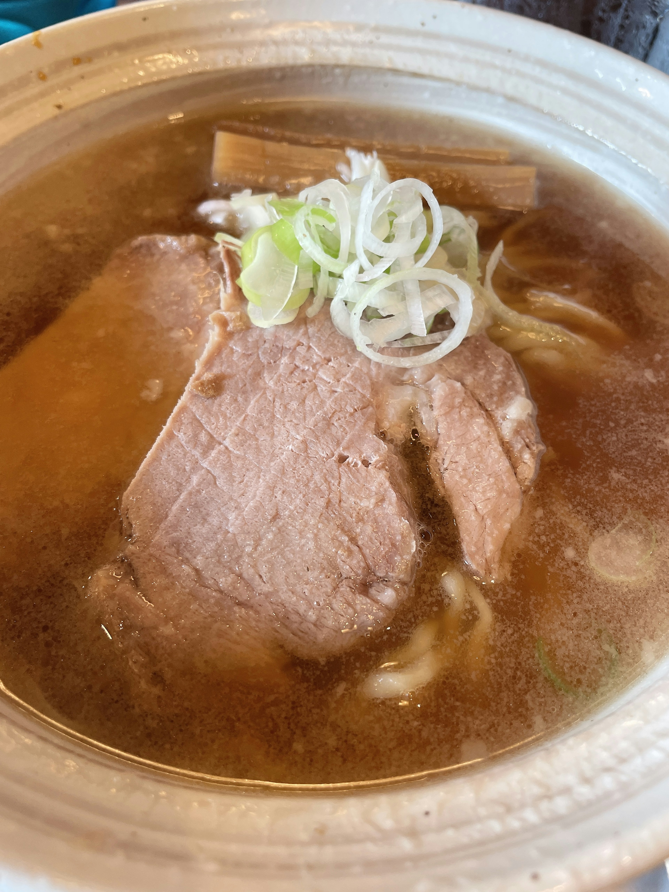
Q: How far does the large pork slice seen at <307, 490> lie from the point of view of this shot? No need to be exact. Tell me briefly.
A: About 14 centimeters.
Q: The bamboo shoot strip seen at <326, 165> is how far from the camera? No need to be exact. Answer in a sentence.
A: I'd say 19 centimeters.
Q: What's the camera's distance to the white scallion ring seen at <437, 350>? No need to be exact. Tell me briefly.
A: Roughly 15 centimeters.
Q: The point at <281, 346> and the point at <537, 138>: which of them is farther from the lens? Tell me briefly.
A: Farther: the point at <537, 138>
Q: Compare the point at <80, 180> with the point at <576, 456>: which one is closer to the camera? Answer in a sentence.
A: The nearer one is the point at <576, 456>.
